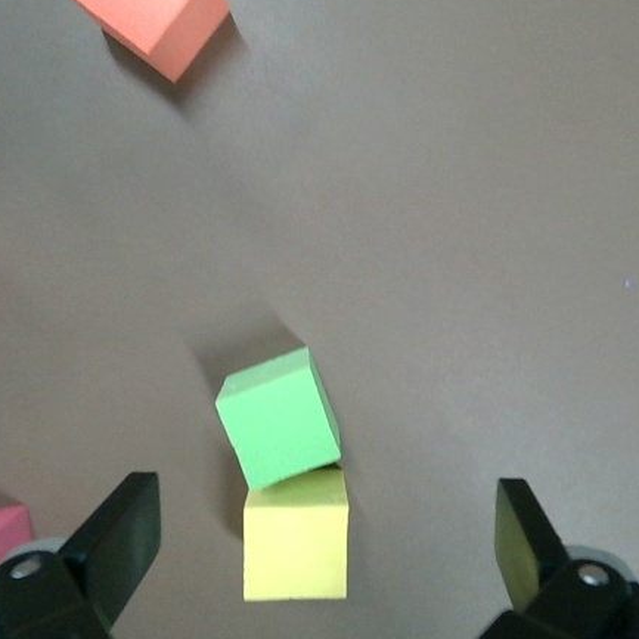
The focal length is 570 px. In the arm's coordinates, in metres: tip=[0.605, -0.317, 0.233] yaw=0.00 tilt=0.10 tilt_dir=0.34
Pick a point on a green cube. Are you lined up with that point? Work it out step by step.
Green cube: at (273, 406)
Where the gripper would land: (318, 370)
Gap right in the image ~ -0.028 m
Gap up in the image ~ -0.015 m
Image right, in the arm's axes = (cos(yaw), sin(yaw)) = (cos(0.00), sin(0.00)) = (1.000, 0.000)
Image up, in the arm's axes = (-sin(yaw), cos(yaw)) = (0.000, 1.000)
Move = gap right * image right + gap up * image up = -0.028 * (1.000, 0.000) + (-0.015) * (0.000, 1.000) = (-0.028, -0.015) m
Target = tip + move = (0.605, -0.317) + (-0.028, -0.015) = (0.577, -0.332) m
Length of the move = sqrt((-0.028)**2 + (-0.015)**2) = 0.032 m
Lined up (within 0.02 m)? 0.032 >= 0.02, so no
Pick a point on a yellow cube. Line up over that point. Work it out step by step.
Yellow cube: at (295, 517)
Where the gripper would land: (318, 370)
Gap right in the image ~ -0.017 m
Gap up in the image ~ -0.083 m
Image right, in the arm's axes = (cos(yaw), sin(yaw)) = (cos(0.00), sin(0.00)) = (1.000, 0.000)
Image up, in the arm's axes = (-sin(yaw), cos(yaw)) = (0.000, 1.000)
Move = gap right * image right + gap up * image up = -0.017 * (1.000, 0.000) + (-0.083) * (0.000, 1.000) = (-0.017, -0.083) m
Target = tip + move = (0.605, -0.317) + (-0.017, -0.083) = (0.588, -0.400) m
Length of the move = sqrt((-0.017)**2 + (-0.083)**2) = 0.085 m
Lined up before the move (within 0.02 m)? 0.085 >= 0.02, so no
